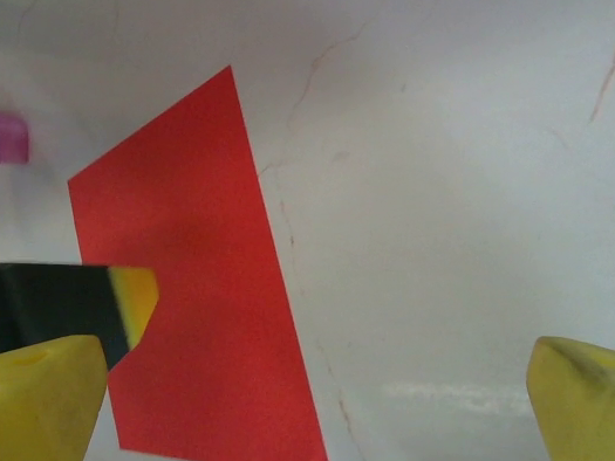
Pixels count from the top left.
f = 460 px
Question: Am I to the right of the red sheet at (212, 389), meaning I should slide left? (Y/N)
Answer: Y

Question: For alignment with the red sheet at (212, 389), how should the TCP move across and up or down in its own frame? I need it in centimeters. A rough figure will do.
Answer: left by 6, then down by 13

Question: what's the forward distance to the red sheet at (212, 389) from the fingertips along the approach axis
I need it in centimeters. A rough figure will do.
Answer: 10

